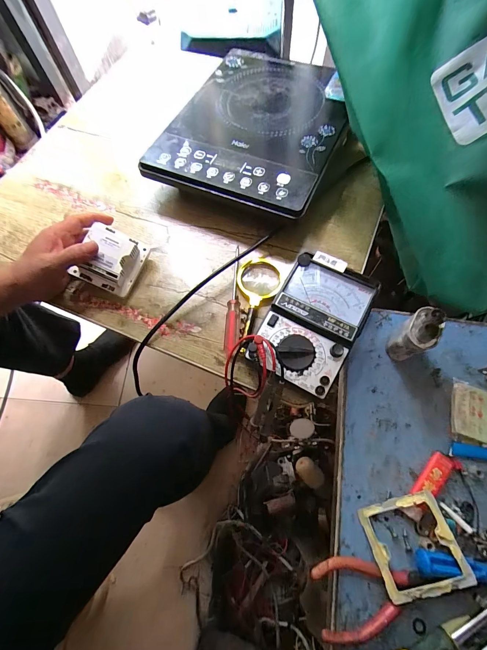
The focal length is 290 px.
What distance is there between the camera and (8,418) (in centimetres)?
84.9

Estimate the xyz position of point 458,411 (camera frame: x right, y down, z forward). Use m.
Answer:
(0.266, 0.107, 0.360)

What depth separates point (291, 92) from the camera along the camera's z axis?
0.52m

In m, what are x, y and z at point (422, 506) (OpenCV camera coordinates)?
(0.198, 0.200, 0.322)

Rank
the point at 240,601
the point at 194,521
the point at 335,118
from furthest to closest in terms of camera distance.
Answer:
the point at 194,521 → the point at 240,601 → the point at 335,118

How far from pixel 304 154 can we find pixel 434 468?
46.1 cm

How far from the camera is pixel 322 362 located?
349mm

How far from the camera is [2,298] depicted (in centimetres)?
38.7

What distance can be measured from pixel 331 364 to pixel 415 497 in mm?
169

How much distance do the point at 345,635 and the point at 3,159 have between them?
1.64 m

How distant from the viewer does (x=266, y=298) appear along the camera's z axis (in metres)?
0.42

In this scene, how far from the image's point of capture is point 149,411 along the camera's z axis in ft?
1.19

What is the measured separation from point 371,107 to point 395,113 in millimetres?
37

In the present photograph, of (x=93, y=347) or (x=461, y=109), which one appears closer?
(x=461, y=109)

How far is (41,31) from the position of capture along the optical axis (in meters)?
1.04

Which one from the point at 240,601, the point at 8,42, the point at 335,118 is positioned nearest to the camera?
the point at 335,118

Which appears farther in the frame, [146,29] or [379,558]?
[146,29]

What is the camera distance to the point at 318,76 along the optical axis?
0.52 m

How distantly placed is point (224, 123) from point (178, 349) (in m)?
0.39

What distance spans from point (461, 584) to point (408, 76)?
604 mm

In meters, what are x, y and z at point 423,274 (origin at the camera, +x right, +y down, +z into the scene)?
(0.282, -0.079, 0.457)

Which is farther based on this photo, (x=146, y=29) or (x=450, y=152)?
(x=146, y=29)

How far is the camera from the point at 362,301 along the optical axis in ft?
1.23
